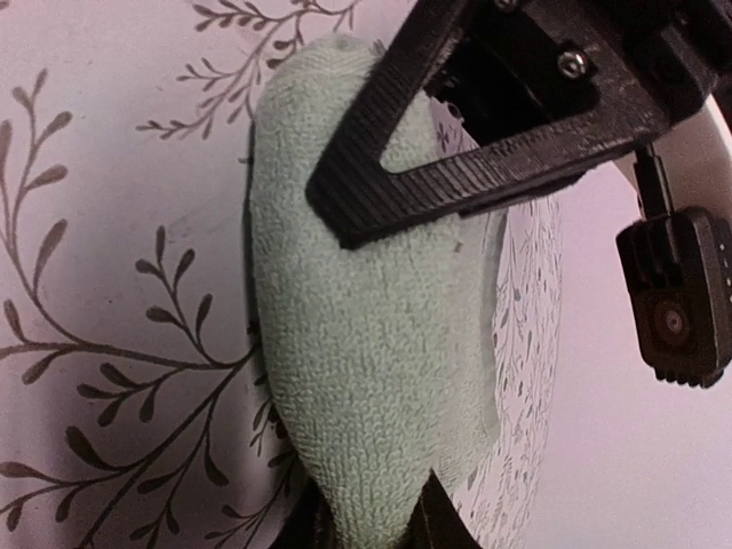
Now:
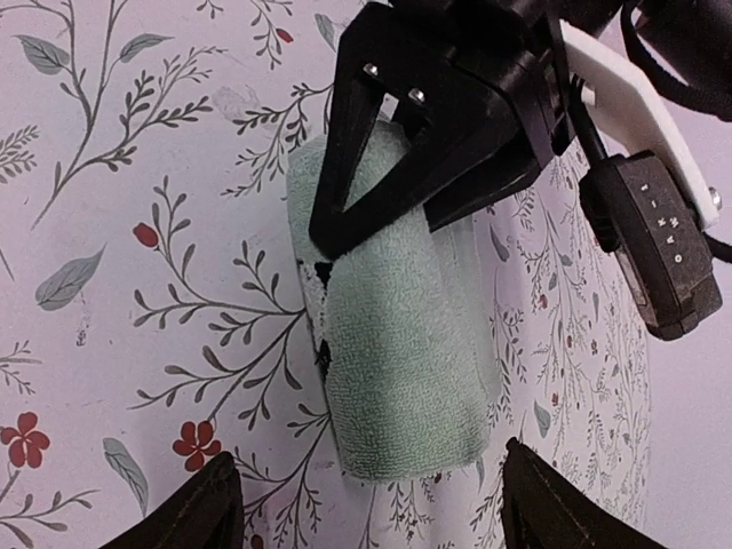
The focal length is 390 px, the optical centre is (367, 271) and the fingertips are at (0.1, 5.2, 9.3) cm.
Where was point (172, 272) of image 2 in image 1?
[15, 275]
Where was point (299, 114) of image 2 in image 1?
[294, 33]
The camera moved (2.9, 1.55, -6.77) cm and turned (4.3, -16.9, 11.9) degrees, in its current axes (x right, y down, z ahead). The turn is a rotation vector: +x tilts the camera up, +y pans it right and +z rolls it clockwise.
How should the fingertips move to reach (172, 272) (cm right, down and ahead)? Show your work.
In image 1: (15, 275)
Lens distortion: too large to triangulate
Depth ≈ 13.0 cm
Right of the camera ≈ -7.1 cm
Down from the camera ≈ 0.0 cm
Offset = (right, down, depth) - fingertips = (-7.1, 0.0, 13.0) - (0.1, 5.2, 9.3) = (-7.2, -5.2, 3.7) cm
Between the fingers? no
